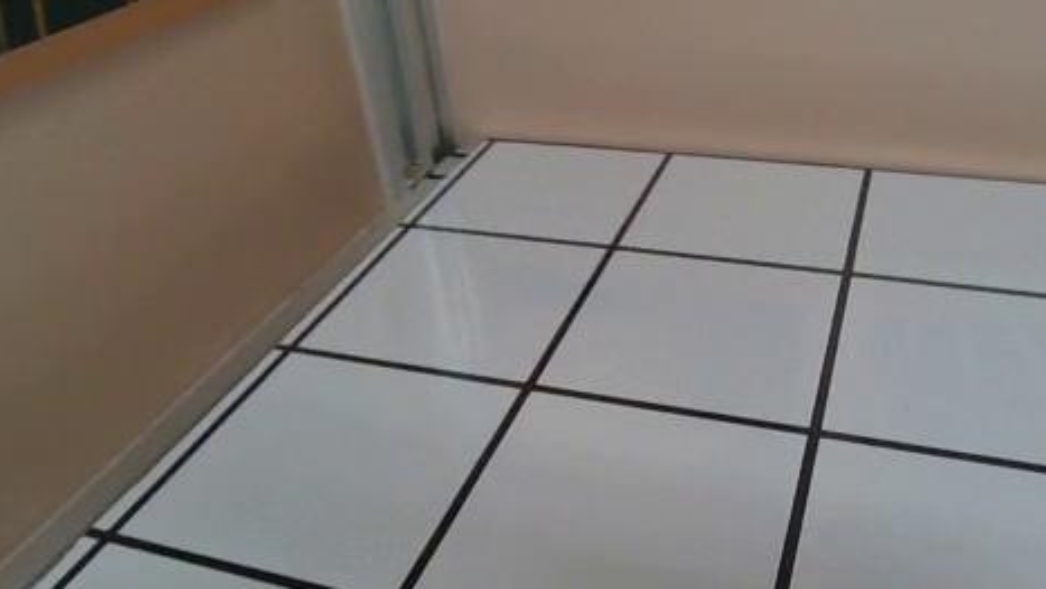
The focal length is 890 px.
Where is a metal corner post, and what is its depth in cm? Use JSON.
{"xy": [393, 14], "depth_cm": 48.1}
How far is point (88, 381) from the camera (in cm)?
32.6
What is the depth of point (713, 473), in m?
0.274
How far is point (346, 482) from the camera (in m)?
0.281
